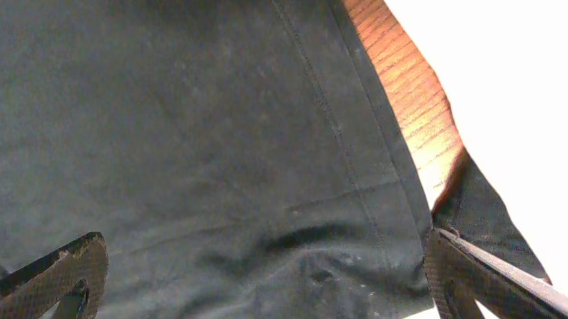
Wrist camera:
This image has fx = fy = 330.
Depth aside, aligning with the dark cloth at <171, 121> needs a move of two inches left and zero inches up.
